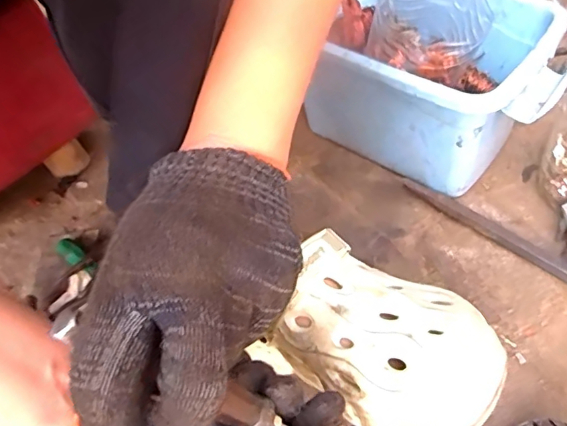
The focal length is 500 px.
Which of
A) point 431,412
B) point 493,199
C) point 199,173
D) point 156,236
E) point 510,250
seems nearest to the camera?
point 156,236

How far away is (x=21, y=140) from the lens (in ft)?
1.778

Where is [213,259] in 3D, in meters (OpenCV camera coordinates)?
(-0.028, 0.018, 0.206)

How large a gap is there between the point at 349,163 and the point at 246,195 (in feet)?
1.251

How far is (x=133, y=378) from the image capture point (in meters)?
0.191

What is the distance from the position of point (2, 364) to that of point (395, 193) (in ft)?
1.357

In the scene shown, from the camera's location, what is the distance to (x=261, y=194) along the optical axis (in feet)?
0.800

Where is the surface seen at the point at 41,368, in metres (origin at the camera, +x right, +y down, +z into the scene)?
(-0.118, 0.076, 0.264)

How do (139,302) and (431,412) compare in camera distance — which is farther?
(431,412)

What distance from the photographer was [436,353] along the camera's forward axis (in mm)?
289

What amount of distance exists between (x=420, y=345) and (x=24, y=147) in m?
0.460

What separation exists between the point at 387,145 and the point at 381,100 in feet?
0.213

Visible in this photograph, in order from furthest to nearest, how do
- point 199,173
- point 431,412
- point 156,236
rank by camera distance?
1. point 431,412
2. point 199,173
3. point 156,236

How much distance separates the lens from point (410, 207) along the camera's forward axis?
0.544 meters

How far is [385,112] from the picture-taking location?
0.502 m

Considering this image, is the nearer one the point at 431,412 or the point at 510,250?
the point at 431,412

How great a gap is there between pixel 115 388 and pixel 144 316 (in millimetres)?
26

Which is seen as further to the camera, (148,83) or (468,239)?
(468,239)

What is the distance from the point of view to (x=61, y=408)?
257 mm

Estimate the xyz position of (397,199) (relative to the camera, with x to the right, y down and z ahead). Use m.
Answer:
(0.130, -0.015, 0.556)

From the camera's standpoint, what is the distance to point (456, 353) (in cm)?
28.8

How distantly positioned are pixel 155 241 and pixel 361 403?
0.180 metres

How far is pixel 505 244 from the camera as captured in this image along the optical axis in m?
0.486
